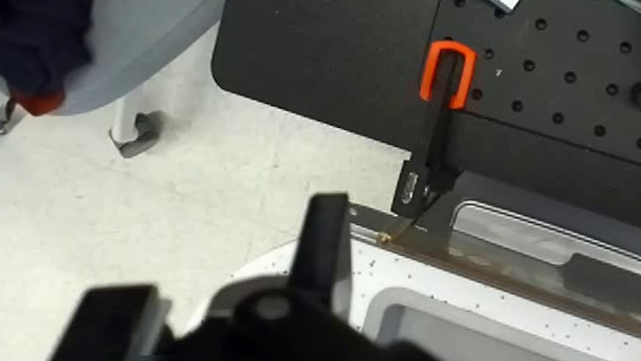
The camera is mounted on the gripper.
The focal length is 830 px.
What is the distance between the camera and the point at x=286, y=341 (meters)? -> 0.110
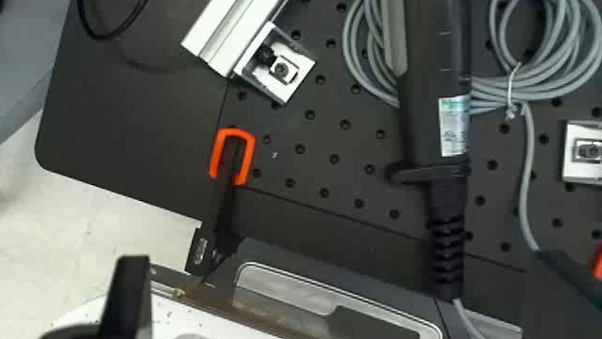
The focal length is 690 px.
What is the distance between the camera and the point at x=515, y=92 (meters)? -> 0.472
